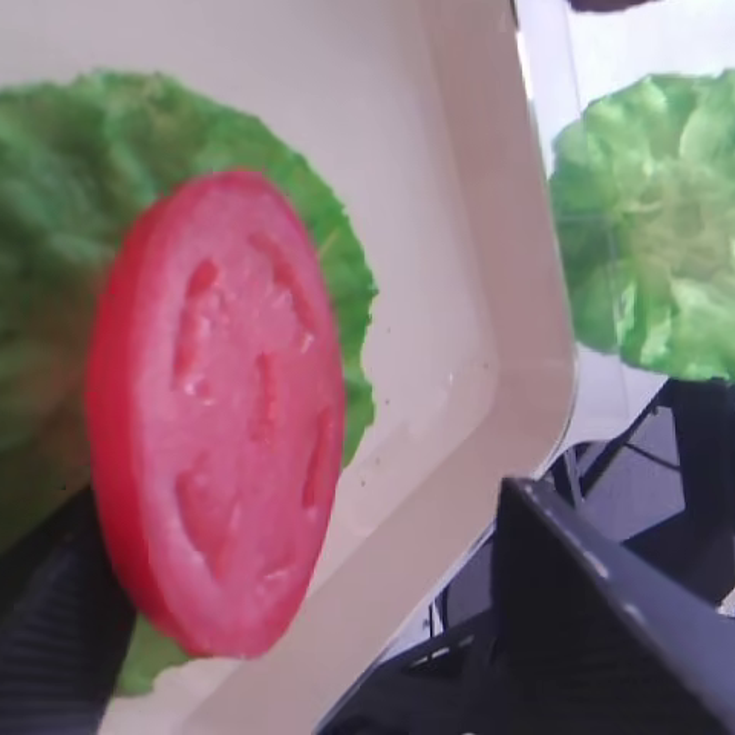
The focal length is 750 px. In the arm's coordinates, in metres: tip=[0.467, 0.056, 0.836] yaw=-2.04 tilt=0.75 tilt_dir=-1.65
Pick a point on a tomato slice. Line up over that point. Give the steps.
Tomato slice: at (221, 476)
Going straight down, the gripper lands at: (313, 504)
Gap right in the image ≈ -0.023 m
Gap up in the image ≈ 0.011 m
Image right, in the arm's axes = (cos(yaw), sin(yaw)) = (cos(-2.04), sin(-2.04)) = (-0.452, -0.892)
Image up, in the arm's axes = (-sin(yaw), cos(yaw)) = (0.892, -0.452)
Move = gap right · image right + gap up · image up = -0.023 · (-0.452, -0.892) + 0.011 · (0.892, -0.452) = (0.020, 0.016) m
New position = tip + move = (0.467, 0.056) + (0.020, 0.016) = (0.487, 0.072) m
Length of the move = √(0.020² + 0.016²) = 0.026 m
Lined up to begin with (within 0.02 m)? 0.026 ≥ 0.02, so no
